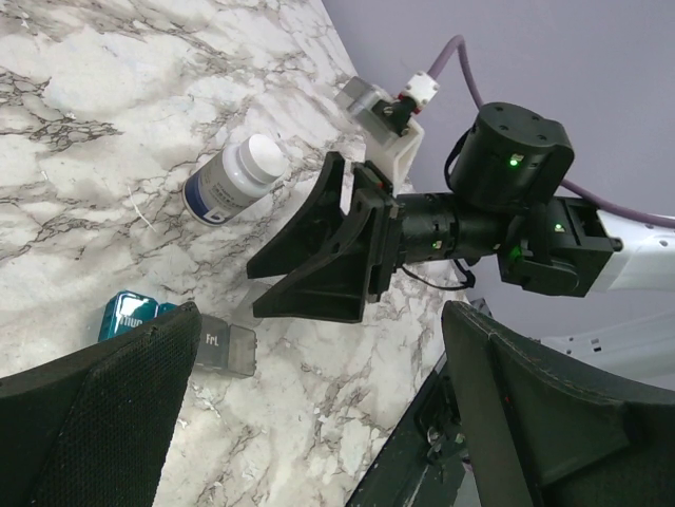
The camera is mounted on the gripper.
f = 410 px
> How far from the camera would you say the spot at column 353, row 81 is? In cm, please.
27.8 cm
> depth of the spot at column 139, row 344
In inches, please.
4.1 in
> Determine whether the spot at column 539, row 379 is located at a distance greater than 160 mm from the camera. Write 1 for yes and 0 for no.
0
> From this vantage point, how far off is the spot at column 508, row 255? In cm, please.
33.1 cm
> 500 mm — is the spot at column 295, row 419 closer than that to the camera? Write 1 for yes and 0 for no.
1
